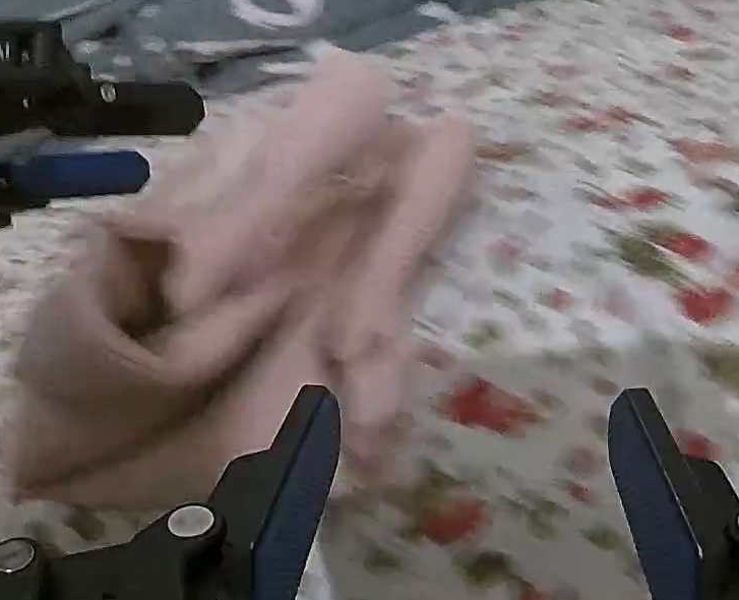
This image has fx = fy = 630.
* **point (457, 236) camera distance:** 28.0 centimetres
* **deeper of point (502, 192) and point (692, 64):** Point (692, 64)
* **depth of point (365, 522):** 20.7 centimetres
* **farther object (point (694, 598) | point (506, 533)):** Point (506, 533)
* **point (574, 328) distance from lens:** 21.0 centimetres
